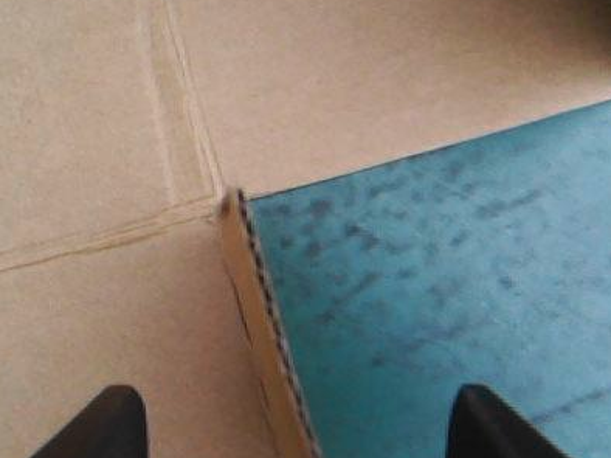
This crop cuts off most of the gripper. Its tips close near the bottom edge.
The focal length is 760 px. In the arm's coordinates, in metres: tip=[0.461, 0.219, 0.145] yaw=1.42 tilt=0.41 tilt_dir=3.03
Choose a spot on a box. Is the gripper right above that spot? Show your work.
Box: pixel (28, 115)
Where the gripper would land: (292, 387)
Offset right in the image: about -0.066 m
Offset up in the image: about 0.064 m
Image right, in the arm's axes = (cos(yaw), sin(yaw)) = (cos(1.42), sin(1.42)) = (0.150, 0.989)
Image up, in the arm's axes = (-sin(yaw), cos(yaw)) = (-0.989, 0.150)
Move = offset right * image right + offset up * image up = -0.066 * (0.150, 0.989) + 0.064 * (-0.989, 0.150) = (-0.073, -0.056) m
New position = tip + move = (0.461, 0.219) + (-0.073, -0.056) = (0.388, 0.163) m
Distance to move = sqrt((-0.073)^2 + (-0.056)^2) = 0.092 m
Lined up (within 0.02 m)? 0.092 >= 0.02, so no
